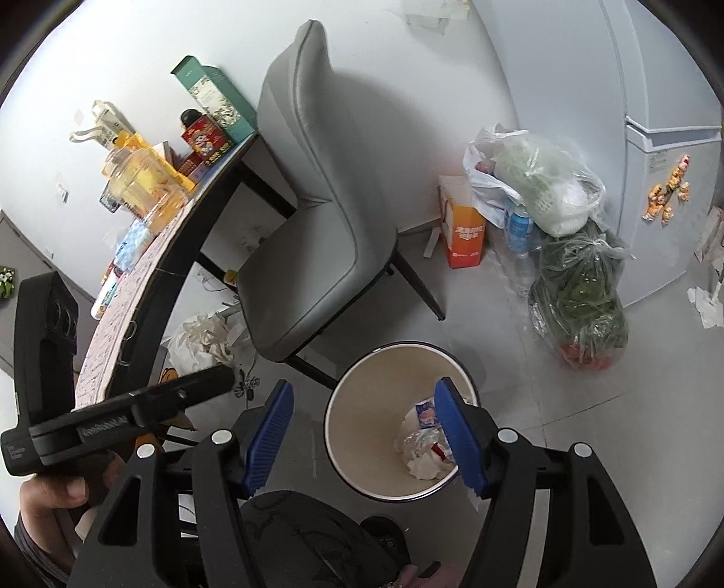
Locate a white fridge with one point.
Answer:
[656,158]

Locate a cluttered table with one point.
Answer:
(150, 253)

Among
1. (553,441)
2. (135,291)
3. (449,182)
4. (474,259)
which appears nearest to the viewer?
(135,291)

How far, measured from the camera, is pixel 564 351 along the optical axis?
558mm

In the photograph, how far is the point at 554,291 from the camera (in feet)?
1.777

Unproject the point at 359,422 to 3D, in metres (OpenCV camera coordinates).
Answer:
(-0.004, 0.208, 0.487)

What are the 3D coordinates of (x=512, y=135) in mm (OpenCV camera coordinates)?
(368, -429, 506)

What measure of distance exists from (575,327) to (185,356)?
1696 mm

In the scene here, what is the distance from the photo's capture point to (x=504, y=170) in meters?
0.533

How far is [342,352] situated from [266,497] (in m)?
0.732

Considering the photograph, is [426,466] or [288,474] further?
[288,474]

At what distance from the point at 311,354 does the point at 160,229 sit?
2.493 ft

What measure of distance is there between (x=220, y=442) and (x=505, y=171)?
702 mm

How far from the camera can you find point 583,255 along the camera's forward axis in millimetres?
426

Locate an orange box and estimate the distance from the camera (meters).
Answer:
[466,235], 0.812 meters

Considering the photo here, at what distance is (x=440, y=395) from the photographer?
0.367 feet

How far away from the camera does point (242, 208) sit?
0.971 meters

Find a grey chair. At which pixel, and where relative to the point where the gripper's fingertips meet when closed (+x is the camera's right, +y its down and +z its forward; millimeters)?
(317, 217), offset (-127, -298, 617)

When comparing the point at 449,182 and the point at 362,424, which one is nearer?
the point at 362,424

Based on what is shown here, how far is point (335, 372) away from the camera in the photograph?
3.247 feet

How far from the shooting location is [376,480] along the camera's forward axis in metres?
0.393
